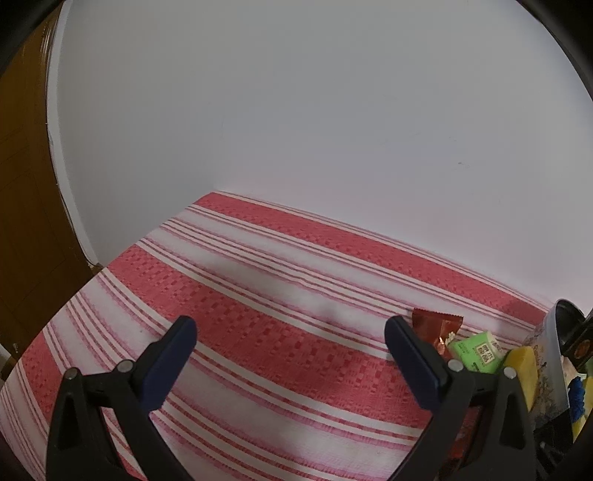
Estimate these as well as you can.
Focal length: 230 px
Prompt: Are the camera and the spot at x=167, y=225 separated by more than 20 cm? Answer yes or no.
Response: yes

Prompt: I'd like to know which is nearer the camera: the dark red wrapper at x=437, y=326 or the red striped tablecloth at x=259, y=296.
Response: the dark red wrapper

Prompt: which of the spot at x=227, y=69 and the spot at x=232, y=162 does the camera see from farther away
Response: the spot at x=232, y=162

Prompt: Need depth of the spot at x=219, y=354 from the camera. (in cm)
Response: 15.4 cm

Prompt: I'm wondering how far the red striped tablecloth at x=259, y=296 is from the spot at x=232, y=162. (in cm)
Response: 23.9 cm

